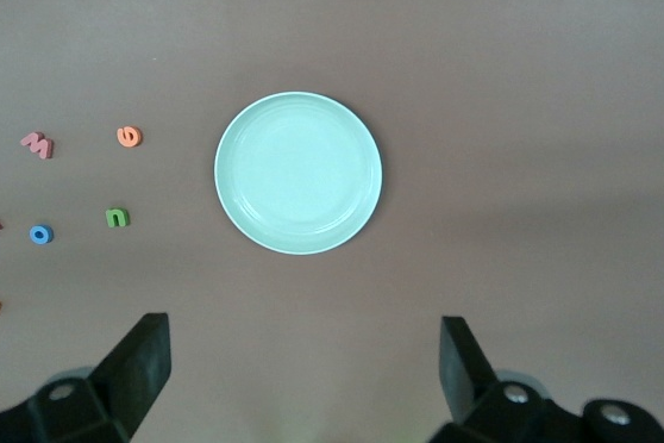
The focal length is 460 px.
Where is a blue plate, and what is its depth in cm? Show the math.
Location: (298, 163)
Endpoints: (239, 114), (356, 232)
Span in pixels = √((356 − 239)² + (232 − 114)²) = 166 px
True span ≈ 19.8 cm
Distance from the camera = focal length × true span ÷ span in pixels = 460 × 19.8 ÷ 166 = 54.9 cm
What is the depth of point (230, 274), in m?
0.600
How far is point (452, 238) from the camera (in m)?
0.575
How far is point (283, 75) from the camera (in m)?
0.544
